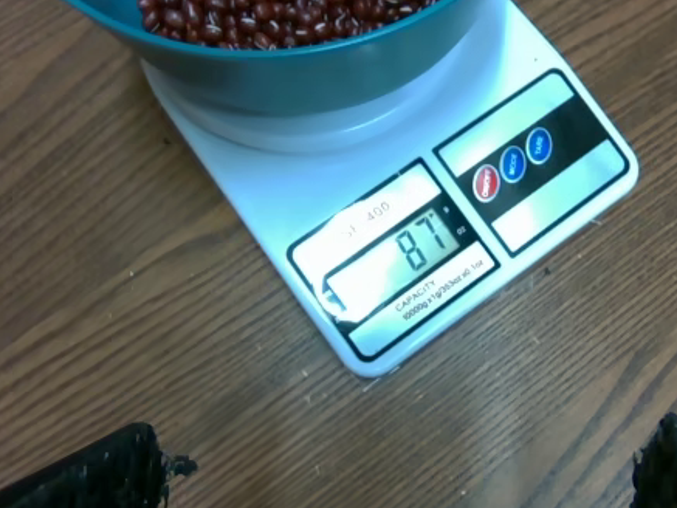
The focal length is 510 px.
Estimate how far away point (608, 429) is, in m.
0.207
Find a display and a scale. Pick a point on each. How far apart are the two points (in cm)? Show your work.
Display: pixel (403, 256), depth ≈ 20.2 cm
Scale: pixel (403, 195), depth ≈ 20.5 cm
Offset across the image ≈ 2.5 cm
Depth offset = 20.5 - 20.2 = 0.3 cm
Distance = √(offset across the image² + depth offset²) = √(2.5² + 0.3²) = 2.5 cm
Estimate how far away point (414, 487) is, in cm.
20.1
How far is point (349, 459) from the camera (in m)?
0.202
